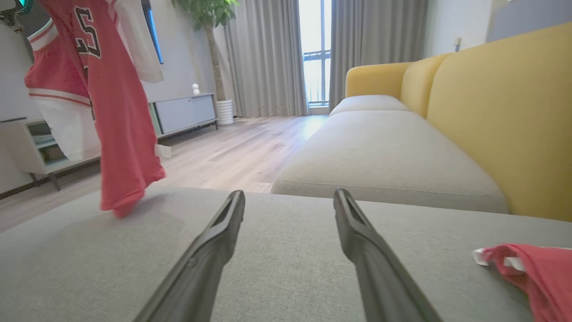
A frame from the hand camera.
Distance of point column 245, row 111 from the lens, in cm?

roughly 398.9 cm

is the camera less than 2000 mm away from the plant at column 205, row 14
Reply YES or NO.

NO

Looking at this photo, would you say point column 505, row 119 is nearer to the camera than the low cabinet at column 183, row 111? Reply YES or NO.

YES

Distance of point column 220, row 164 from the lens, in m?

roughly 1.760 m

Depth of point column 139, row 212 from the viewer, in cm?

roughly 39.7 cm

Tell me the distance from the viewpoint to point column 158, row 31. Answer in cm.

roughly 247.8 cm

